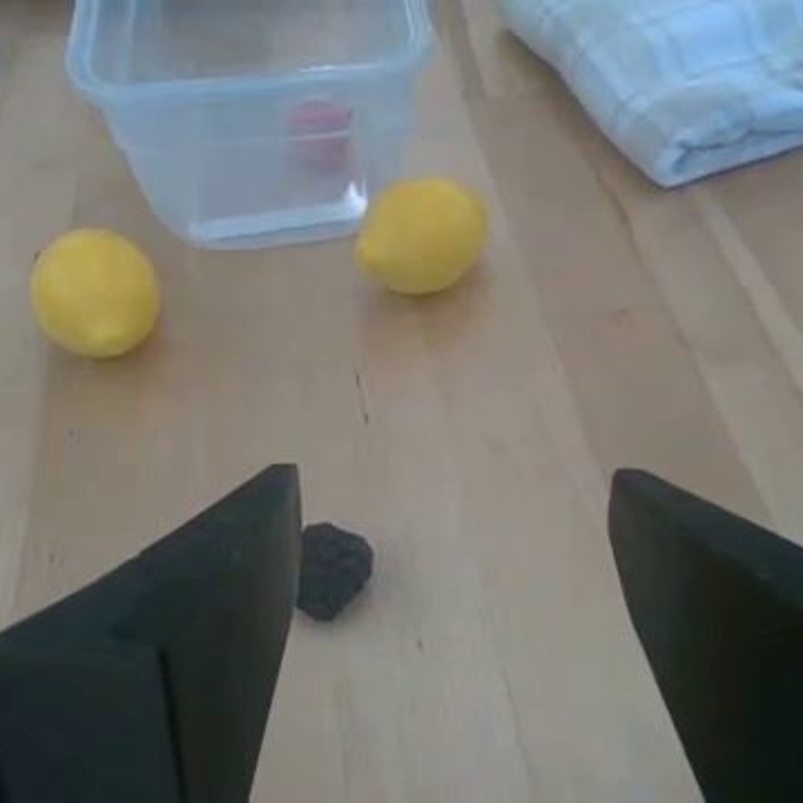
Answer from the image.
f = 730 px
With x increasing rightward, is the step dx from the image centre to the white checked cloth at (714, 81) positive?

yes

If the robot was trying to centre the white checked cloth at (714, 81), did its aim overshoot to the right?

no

